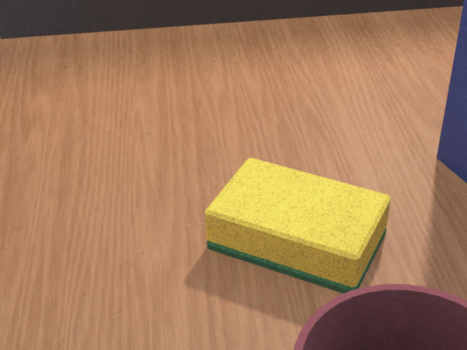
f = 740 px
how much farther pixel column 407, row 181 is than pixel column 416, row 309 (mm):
221
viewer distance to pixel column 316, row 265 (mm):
412
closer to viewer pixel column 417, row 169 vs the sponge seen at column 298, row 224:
sponge seen at column 298, row 224
